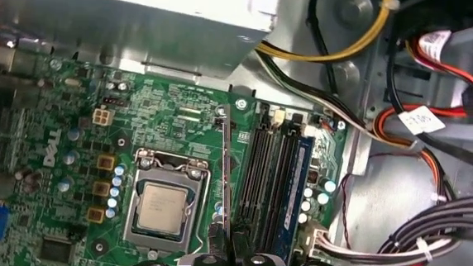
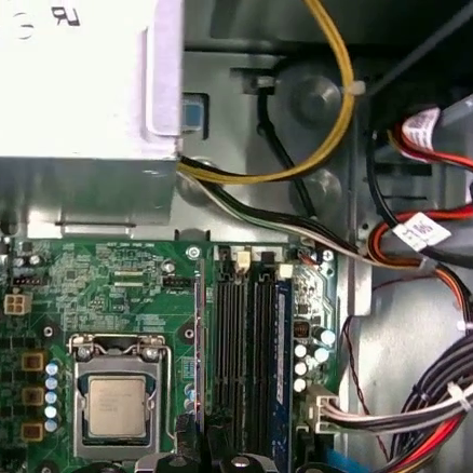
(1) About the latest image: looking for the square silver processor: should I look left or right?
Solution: left
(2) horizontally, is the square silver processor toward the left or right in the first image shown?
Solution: left
